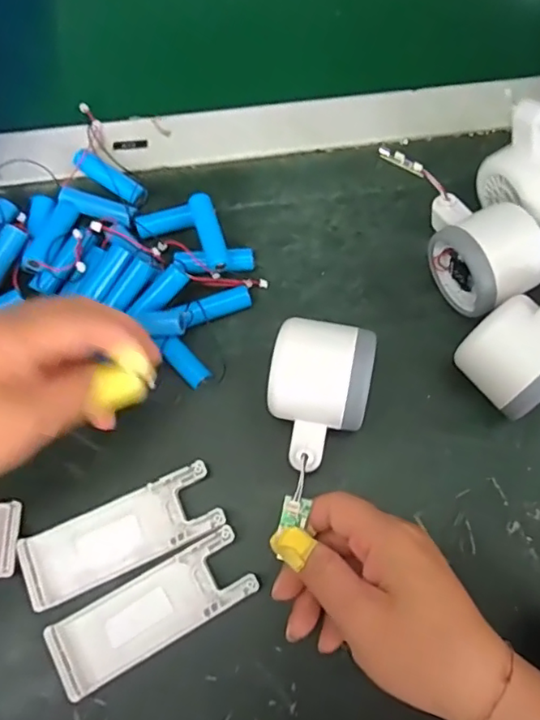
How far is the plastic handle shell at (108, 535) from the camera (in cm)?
31.8
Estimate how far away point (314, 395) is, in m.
0.298
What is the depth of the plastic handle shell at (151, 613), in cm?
31.0
